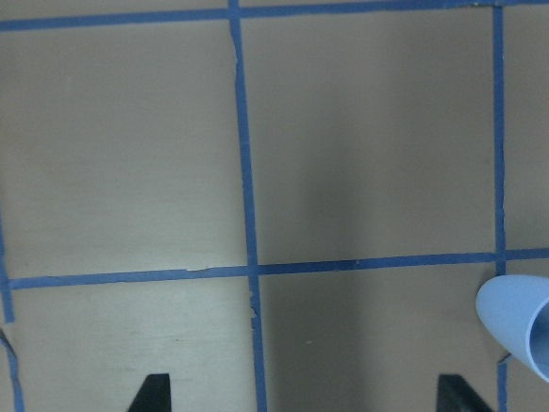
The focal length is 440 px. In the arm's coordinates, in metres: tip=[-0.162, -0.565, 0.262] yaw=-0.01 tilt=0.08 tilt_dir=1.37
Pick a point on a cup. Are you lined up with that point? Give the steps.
Cup: pixel (521, 308)
Going straight down, the gripper lands at: (277, 278)
Gap right in the image ≈ 0.187 m
Gap up in the image ≈ -0.015 m
Image right, in the arm's axes = (cos(yaw), sin(yaw)) = (cos(-0.01), sin(-0.01)) = (1.000, -0.010)
Image up, in the arm's axes = (-sin(yaw), cos(yaw)) = (0.010, 1.000)
Move = gap right × image right + gap up × image up = 0.187 × (1.000, -0.010) + (-0.015) × (0.010, 1.000) = (0.187, -0.017) m
Target = tip + move = (-0.162, -0.565) + (0.187, -0.017) = (0.025, -0.582) m
Length of the move = √(0.187² + (-0.017)²) = 0.188 m
Lined up (within 0.02 m)? 0.188 ≥ 0.02, so no
